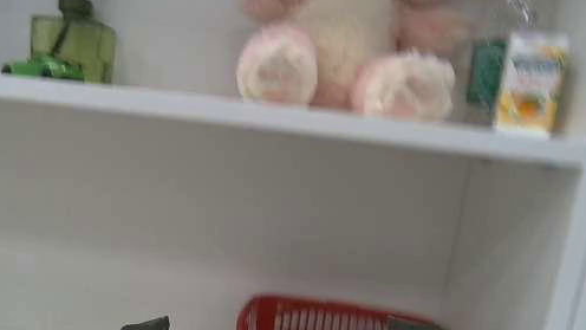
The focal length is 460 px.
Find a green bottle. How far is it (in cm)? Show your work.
Position in the image: (75, 38)
Edges: (32, 34), (114, 41)
Size in the image = √((114 - 32)² + (41 - 34)²) = 82 px
True size ≈ 9.8 cm
Depth = focal length · true size / size in the image = 460 · 9.8 / 82 = 55.0 cm
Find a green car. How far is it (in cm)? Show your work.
Position in the image: (47, 68)
Edges: (6, 63), (82, 70)
Size in the image = √((82 - 6)² + (70 - 63)²) = 76 px
True size ≈ 7.0 cm
Depth = focal length · true size / size in the image = 460 · 7.0 / 76 = 42.4 cm
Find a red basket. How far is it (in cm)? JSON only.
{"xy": [324, 329], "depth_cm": 62.1}
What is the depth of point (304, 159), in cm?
59.8
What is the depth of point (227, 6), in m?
0.577
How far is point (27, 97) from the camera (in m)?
0.376
